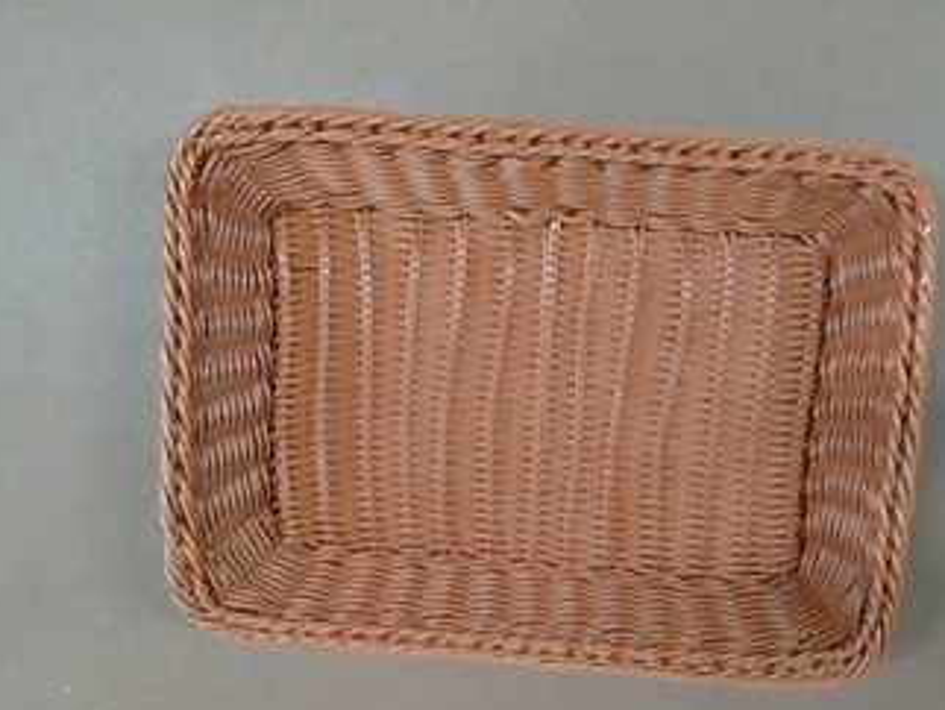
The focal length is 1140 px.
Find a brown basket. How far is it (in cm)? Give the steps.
Position in the image: (523, 388)
Edge pixels: (165, 365), (920, 422)
Size in the image = √((920 - 165)² + (422 - 365)²) = 757 px
True size ≈ 34.6 cm
Depth = focal length · true size / size in the image = 1140 · 34.6 / 757 = 52.1 cm
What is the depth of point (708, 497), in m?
0.583
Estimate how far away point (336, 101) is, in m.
0.562
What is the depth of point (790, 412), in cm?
57.3
